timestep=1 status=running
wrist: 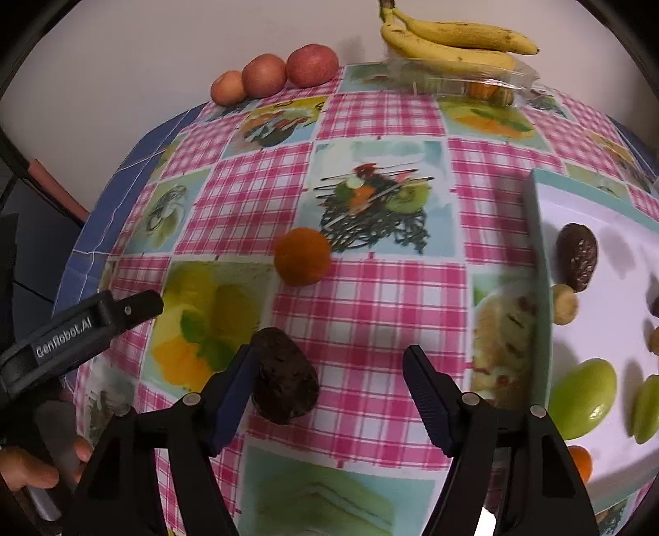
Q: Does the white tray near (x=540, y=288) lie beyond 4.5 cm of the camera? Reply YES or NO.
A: YES.
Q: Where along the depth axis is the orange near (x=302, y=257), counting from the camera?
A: It's roughly 14.2 cm from the lens.
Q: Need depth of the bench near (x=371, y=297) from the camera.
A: It's 14.9 cm away.
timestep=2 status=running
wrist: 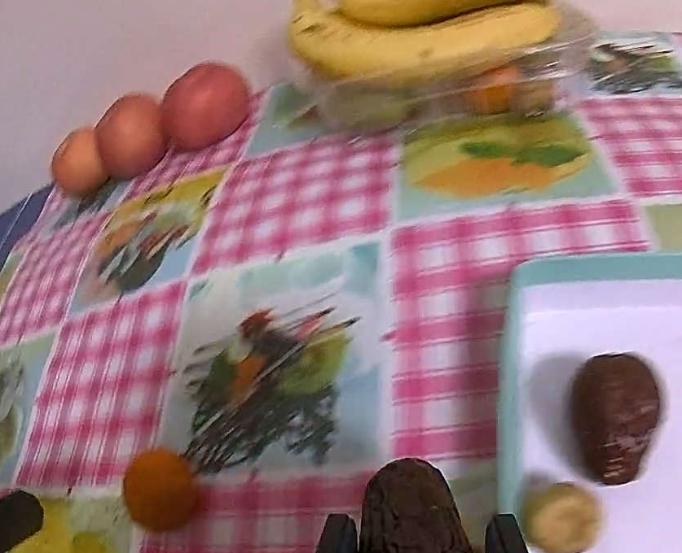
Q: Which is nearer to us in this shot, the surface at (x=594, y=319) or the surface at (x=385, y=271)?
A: The surface at (x=594, y=319), I think.
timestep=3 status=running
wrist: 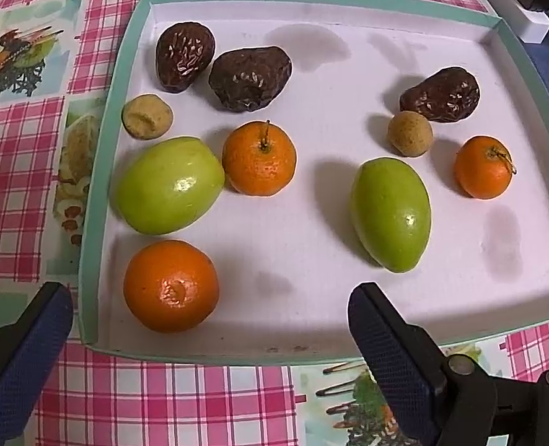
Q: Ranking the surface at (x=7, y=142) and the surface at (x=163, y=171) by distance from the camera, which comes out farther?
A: It would be the surface at (x=7, y=142).
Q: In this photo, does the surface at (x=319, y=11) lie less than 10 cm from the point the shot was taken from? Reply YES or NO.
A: NO.
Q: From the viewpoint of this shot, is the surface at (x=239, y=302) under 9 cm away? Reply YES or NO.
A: NO.
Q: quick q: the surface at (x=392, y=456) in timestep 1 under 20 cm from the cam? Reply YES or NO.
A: YES.
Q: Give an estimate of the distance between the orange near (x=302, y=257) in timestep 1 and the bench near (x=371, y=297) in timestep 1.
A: About 4.7 cm, straight-line.
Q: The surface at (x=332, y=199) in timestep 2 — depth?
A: Roughly 28.9 cm.
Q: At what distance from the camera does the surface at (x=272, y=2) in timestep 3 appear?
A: The surface at (x=272, y=2) in timestep 3 sits about 23.5 cm away.
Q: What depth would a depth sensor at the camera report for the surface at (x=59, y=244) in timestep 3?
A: Estimated at 17.4 cm.
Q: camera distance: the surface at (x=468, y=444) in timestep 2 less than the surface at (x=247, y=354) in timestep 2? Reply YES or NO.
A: YES.
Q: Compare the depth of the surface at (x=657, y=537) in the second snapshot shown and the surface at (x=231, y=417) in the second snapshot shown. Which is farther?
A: Probably the surface at (x=231, y=417) in the second snapshot shown.
